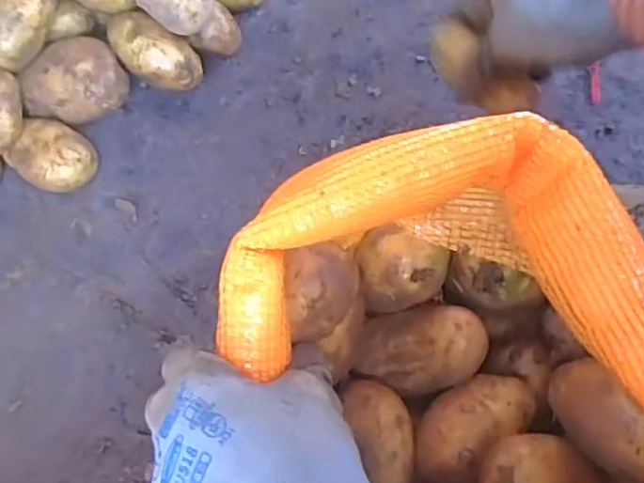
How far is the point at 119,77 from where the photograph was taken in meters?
0.568

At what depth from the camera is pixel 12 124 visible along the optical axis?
53.6 centimetres

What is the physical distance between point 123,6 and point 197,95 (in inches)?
3.98

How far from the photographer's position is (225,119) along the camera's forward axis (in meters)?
0.592

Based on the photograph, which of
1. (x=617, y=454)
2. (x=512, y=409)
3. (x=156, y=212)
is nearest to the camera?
(x=617, y=454)

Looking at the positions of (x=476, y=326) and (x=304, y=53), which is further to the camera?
(x=304, y=53)

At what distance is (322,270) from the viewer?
0.343 meters

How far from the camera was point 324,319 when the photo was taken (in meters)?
0.348

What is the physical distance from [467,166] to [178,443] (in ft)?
0.588

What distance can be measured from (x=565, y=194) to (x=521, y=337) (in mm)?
166

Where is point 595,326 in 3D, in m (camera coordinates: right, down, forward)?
(0.128, 0.040, 0.294)

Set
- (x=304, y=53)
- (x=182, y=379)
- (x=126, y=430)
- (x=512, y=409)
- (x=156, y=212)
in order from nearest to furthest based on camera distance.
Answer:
(x=182, y=379)
(x=512, y=409)
(x=126, y=430)
(x=156, y=212)
(x=304, y=53)

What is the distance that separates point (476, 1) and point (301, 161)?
0.687 ft

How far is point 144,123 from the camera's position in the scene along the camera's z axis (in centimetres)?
60.0

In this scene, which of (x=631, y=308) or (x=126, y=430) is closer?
(x=631, y=308)

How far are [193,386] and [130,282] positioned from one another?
292 mm

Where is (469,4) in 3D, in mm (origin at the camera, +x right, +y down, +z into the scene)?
(105, -168, 448)

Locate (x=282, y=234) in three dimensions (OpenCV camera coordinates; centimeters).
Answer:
(-1.8, -0.3, 29.1)

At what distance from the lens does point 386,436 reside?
1.178 feet

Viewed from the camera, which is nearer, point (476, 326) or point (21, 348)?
point (476, 326)

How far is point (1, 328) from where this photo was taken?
0.533m

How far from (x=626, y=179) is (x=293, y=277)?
0.364 metres

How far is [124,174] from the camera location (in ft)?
1.905
